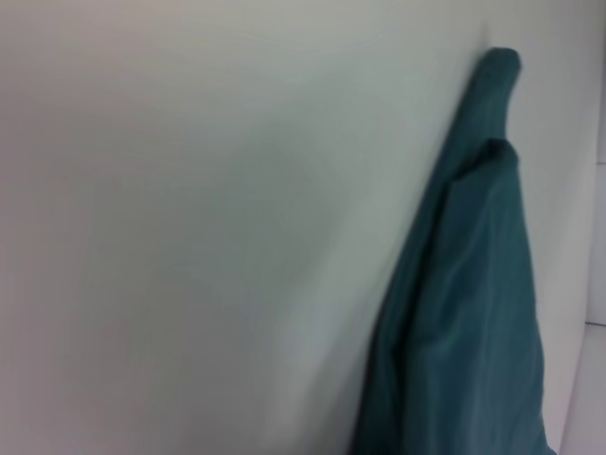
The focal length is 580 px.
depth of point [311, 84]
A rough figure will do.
14 cm.

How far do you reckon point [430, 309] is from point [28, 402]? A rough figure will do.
15 cm.

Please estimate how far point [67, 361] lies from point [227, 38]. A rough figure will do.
7 cm.

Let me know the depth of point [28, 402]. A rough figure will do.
8 cm.

